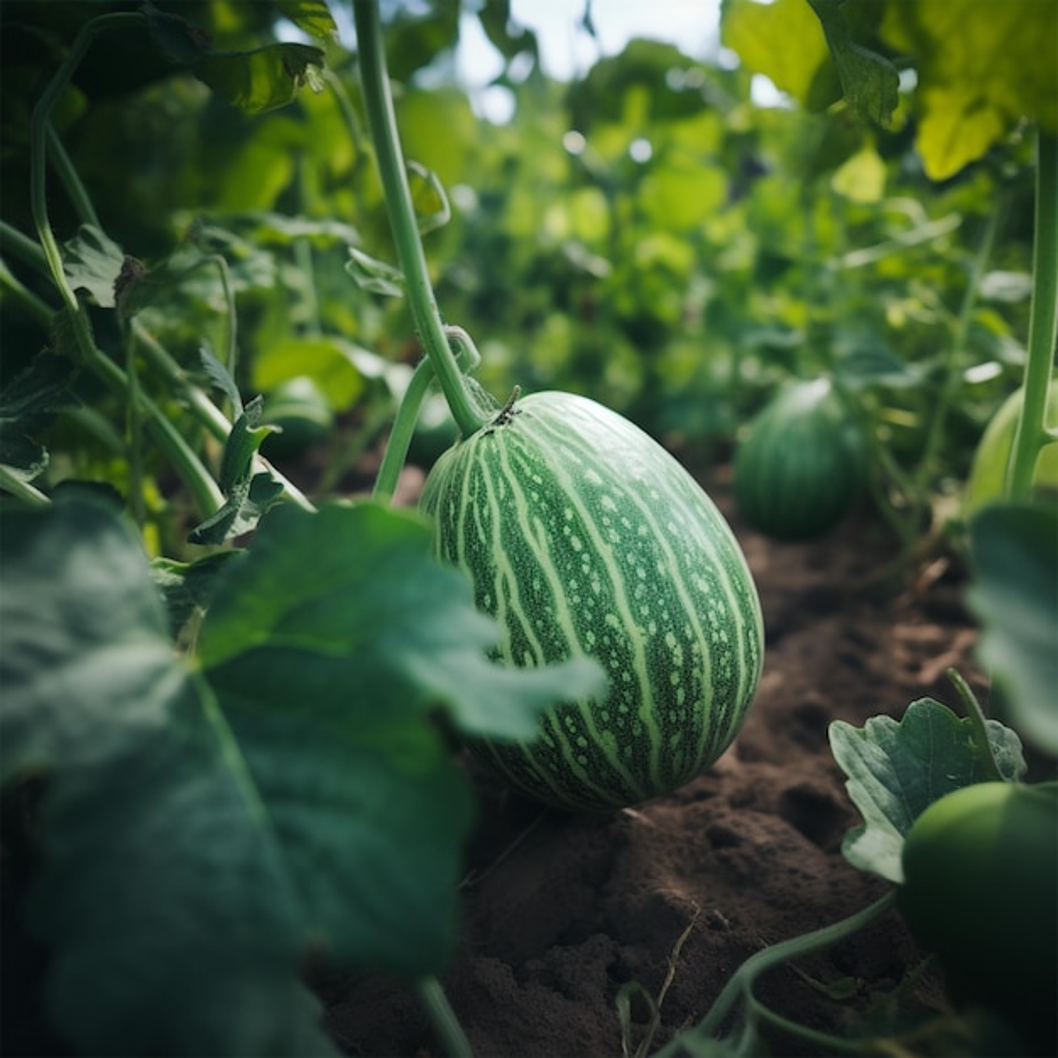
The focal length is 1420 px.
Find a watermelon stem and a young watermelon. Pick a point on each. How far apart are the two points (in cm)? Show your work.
Watermelon stem: pixel (1040, 320), depth: about 70.2 cm
Young watermelon: pixel (602, 595), depth: about 68.7 cm
Gap in the image plane: about 25.6 cm
Depth gap = 70.2 - 68.7 = 1.5 cm
Straight-line distance = sqrt(gap in the image plane^2 + depth gap^2) = sqrt(25.6^2 + 1.5^2) = 25.6 cm
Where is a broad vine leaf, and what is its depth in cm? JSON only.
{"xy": [365, 717], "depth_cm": 52.7}
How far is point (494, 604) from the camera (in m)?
0.691
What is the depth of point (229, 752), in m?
0.526
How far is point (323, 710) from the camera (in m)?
0.534
